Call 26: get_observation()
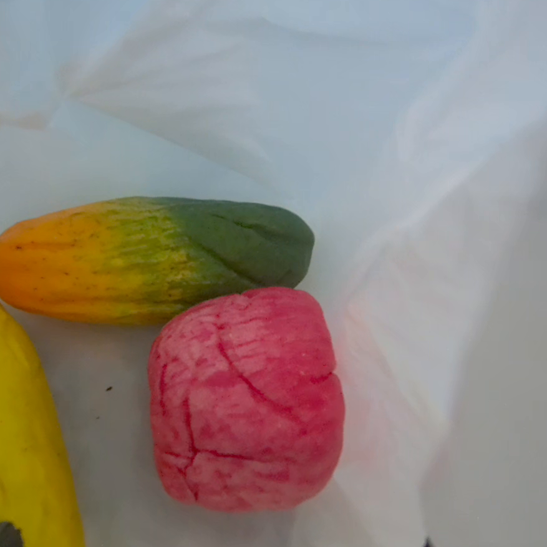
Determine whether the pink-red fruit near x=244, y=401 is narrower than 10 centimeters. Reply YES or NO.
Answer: YES
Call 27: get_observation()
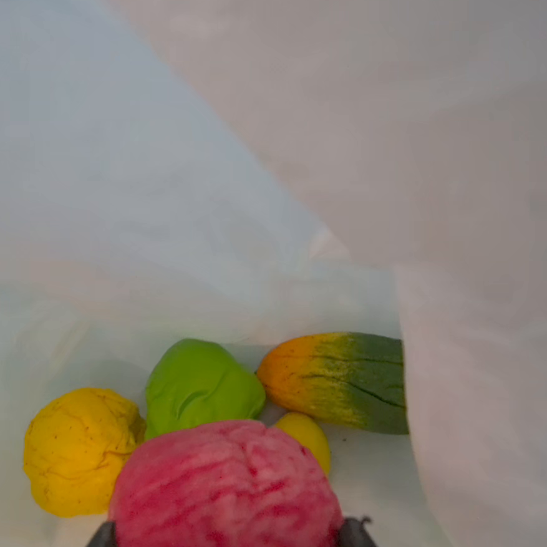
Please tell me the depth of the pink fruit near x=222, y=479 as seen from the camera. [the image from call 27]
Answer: 8.8 centimeters from the camera.
